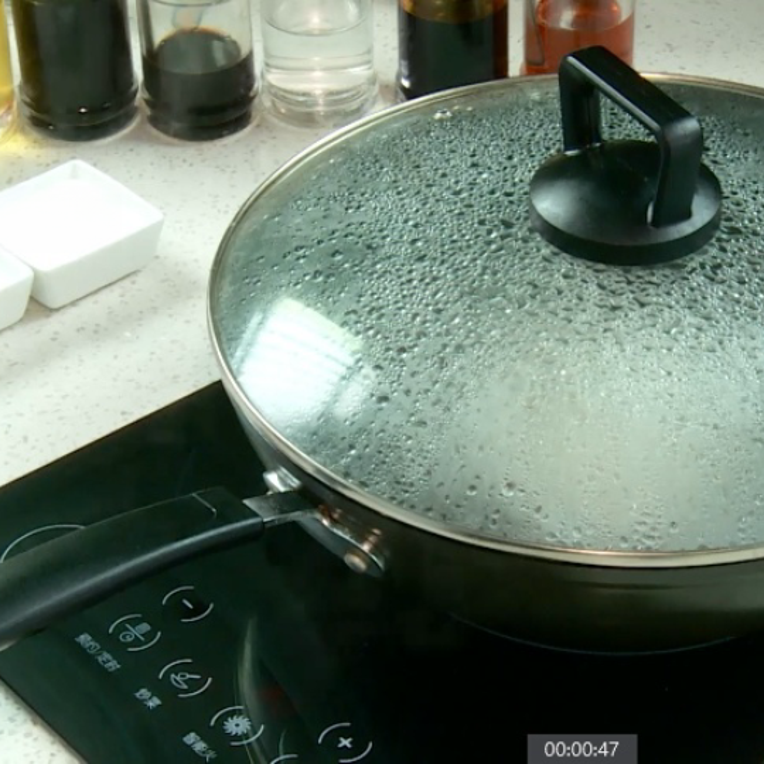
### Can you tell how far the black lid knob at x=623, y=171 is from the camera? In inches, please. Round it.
33 in.

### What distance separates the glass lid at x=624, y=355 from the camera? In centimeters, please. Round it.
80 cm.

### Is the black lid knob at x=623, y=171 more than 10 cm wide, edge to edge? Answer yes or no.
No.

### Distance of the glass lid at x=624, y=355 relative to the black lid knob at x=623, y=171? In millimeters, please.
78 mm.

